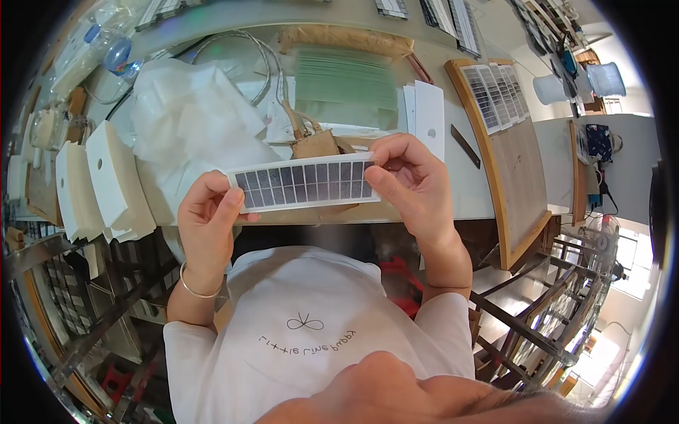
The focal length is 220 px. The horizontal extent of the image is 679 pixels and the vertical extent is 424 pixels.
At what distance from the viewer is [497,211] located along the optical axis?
37.1cm

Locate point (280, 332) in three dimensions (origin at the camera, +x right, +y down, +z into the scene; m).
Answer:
(-0.072, 0.152, 0.244)

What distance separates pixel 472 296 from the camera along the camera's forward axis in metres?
0.99

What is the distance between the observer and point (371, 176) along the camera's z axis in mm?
187

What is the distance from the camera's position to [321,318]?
0.27m

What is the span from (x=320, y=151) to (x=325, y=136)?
0.064 ft

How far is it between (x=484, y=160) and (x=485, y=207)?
3.80 inches

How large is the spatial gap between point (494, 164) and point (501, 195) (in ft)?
0.23

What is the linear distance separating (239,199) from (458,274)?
0.33 m

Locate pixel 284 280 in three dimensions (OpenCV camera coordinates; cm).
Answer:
(-8.3, 10.8, 33.5)

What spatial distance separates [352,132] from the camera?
289 mm

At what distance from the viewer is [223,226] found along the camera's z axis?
18.9cm

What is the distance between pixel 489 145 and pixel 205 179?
46.8cm

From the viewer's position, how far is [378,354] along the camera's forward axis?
0.08 m

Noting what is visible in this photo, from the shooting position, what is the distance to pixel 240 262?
1.501ft

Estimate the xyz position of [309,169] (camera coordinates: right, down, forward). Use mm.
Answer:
(-23, -39, 190)

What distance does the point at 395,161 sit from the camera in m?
0.23
